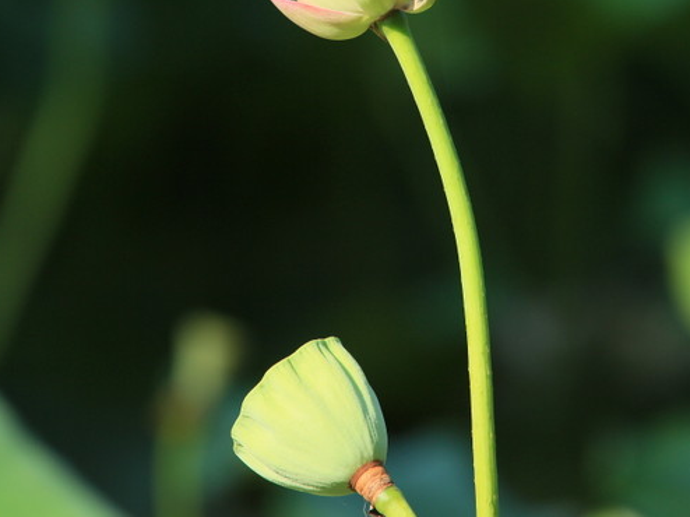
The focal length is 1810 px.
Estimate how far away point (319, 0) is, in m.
0.684
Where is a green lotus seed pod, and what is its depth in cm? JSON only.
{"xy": [312, 421], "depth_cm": 66.4}
